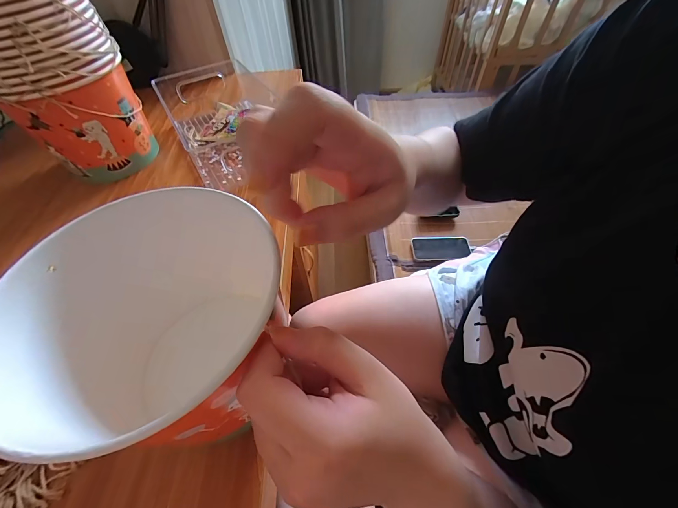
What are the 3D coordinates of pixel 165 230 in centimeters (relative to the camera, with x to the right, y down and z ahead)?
(-13.5, -1.9, 23.2)

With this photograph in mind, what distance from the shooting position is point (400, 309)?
491 millimetres

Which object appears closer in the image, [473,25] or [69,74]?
[69,74]

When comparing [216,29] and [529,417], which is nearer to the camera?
[529,417]

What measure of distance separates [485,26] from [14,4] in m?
1.534

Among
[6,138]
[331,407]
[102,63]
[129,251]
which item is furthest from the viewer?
[6,138]

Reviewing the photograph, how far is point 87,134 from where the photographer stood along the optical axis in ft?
1.280

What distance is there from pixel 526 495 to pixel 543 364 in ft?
0.604

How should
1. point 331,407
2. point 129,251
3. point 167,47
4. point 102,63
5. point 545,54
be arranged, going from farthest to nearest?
point 545,54, point 167,47, point 102,63, point 129,251, point 331,407

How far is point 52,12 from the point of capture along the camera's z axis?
311mm

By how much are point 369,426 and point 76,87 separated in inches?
18.80

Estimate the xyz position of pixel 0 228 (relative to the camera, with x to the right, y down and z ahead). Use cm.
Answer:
(-47.0, -3.6, 41.3)

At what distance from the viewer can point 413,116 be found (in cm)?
119.6

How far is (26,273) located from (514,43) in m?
1.629

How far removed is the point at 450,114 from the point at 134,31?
1063mm

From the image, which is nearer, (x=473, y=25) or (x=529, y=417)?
(x=529, y=417)

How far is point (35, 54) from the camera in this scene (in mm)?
312

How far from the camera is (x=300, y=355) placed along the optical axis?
6.18 inches

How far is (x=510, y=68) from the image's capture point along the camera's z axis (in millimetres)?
1253

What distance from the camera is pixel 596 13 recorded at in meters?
1.163

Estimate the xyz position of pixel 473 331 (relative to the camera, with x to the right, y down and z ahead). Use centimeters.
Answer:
(19.4, 11.2, 43.0)

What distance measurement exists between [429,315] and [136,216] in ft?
1.376

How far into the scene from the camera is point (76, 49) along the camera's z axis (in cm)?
33.7
